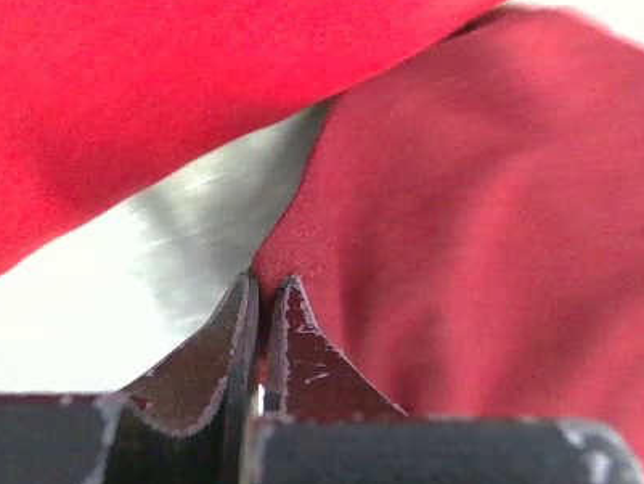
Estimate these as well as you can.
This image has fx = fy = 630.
<question>Which one is more distant from the lens: the surface at (270, 272) or the surface at (418, 373)?</question>
<answer>Of the surface at (270, 272) and the surface at (418, 373), the one farther from the camera is the surface at (418, 373).</answer>
<question>In this picture, how far from the camera is the surface at (607, 349)?</question>
<answer>The surface at (607, 349) sits 24.2 centimeters from the camera.</answer>
<question>quick check: the surface at (236, 262) or the surface at (595, 386) closer to cam?</question>
<answer>Weighing the surface at (236, 262) against the surface at (595, 386) for camera distance, the nearer is the surface at (236, 262).</answer>
